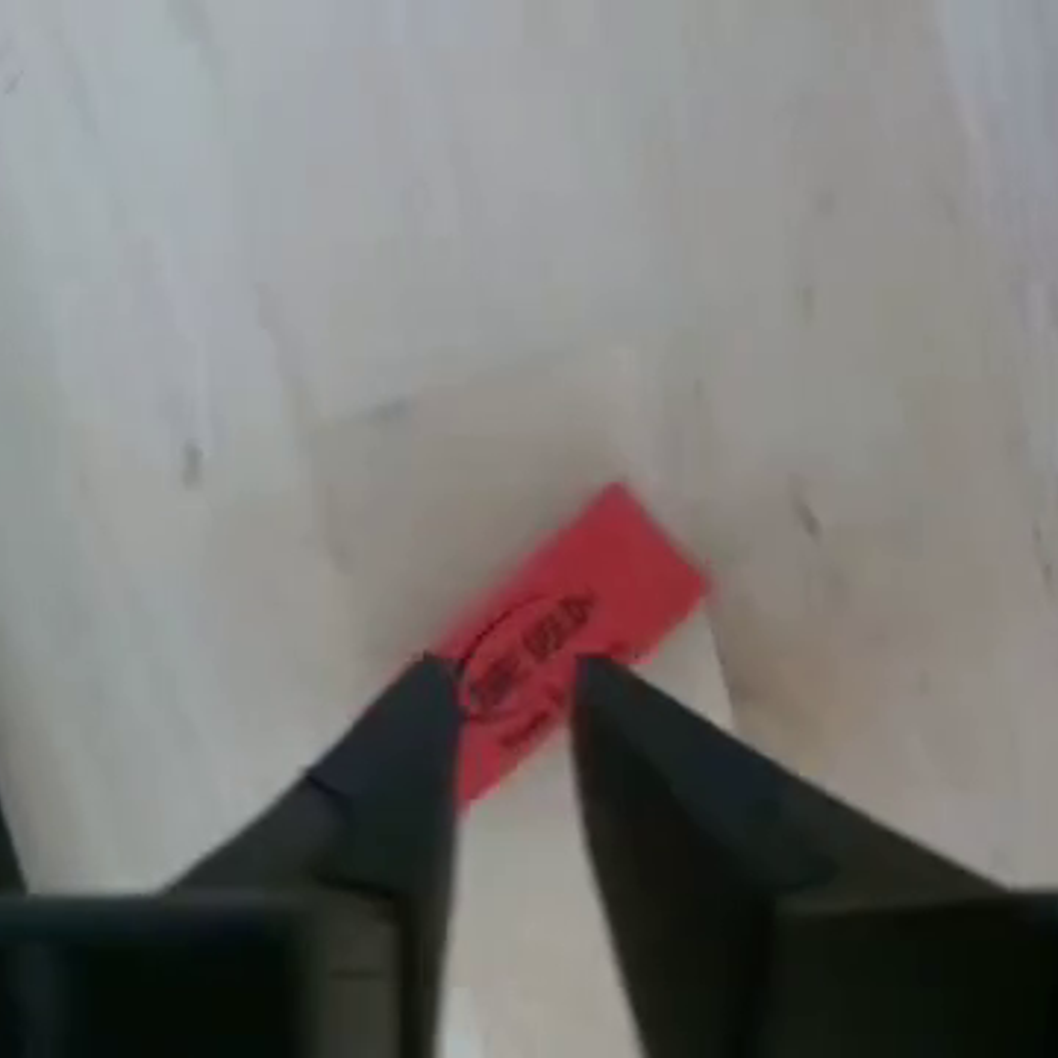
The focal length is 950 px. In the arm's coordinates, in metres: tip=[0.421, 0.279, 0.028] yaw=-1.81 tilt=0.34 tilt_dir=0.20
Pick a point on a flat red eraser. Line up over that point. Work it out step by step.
Flat red eraser: pixel (556, 636)
Spot straight below the gripper: (526, 677)
Gap right in the image ≈ 0.004 m
Gap up in the image ≈ 0.005 m
Image right, in the arm's axes = (cos(yaw), sin(yaw)) = (cos(-1.81), sin(-1.81)) = (-0.237, -0.972)
Image up, in the arm's axes = (-sin(yaw), cos(yaw)) = (0.972, -0.237)
Move = gap right × image right + gap up × image up = 0.004 × (-0.237, -0.972) + 0.005 × (0.972, -0.237) = (0.004, -0.005) m
New position = tip + move = (0.421, 0.279) + (0.004, -0.005) = (0.425, 0.274) m
Distance to move = √(0.004² + (-0.005)²) = 0.006 m
Lined up already (within 0.02 m)? 0.006 < 0.02, so yes
